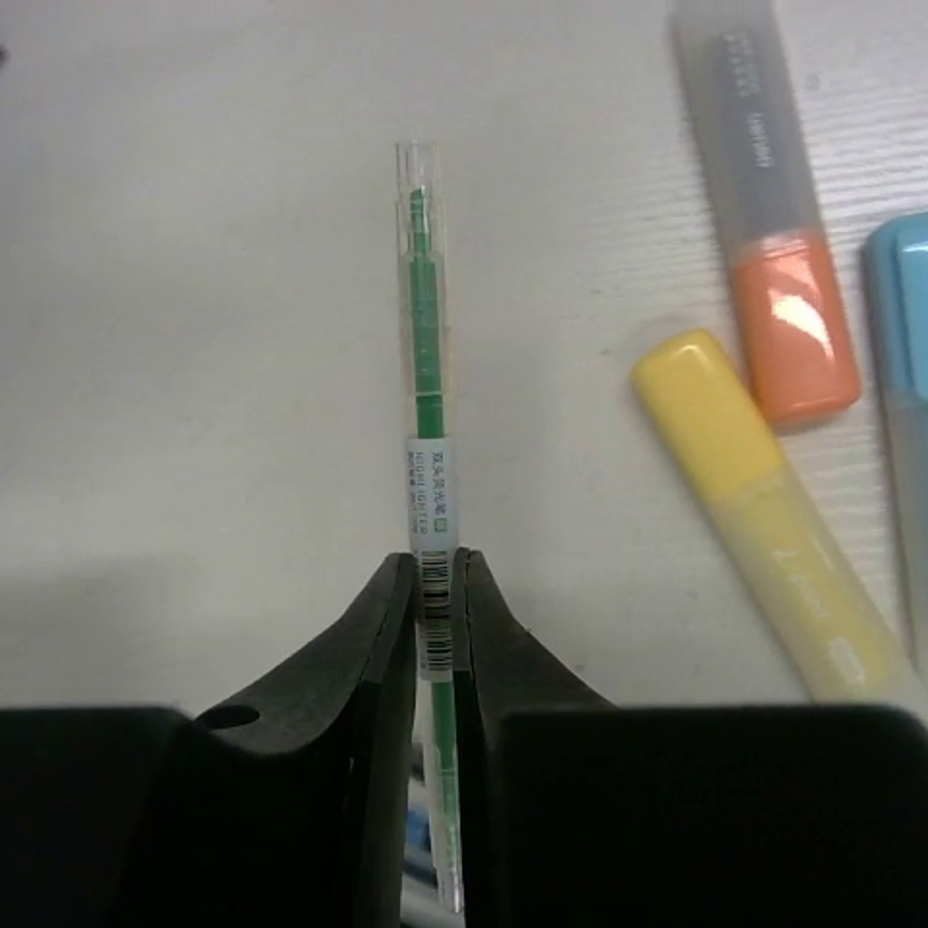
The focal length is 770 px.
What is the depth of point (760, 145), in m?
0.19
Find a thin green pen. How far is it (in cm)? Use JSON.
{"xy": [426, 337], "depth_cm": 14.0}
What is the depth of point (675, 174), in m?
0.21
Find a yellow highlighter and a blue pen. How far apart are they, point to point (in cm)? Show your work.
Yellow highlighter: pixel (841, 646), depth ~ 18.5 cm
Blue pen: pixel (923, 260), depth ~ 17.5 cm
Offset in the image plane ~ 9.3 cm
Depth offset = 18.5 - 17.5 = 1.0 cm
Total distance = sqrt(offset in the image plane**2 + depth offset**2) = sqrt(9.3**2 + 1.0**2) = 9.4 cm
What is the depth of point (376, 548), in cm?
24.2
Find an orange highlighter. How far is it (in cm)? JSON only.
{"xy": [735, 68], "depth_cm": 19.1}
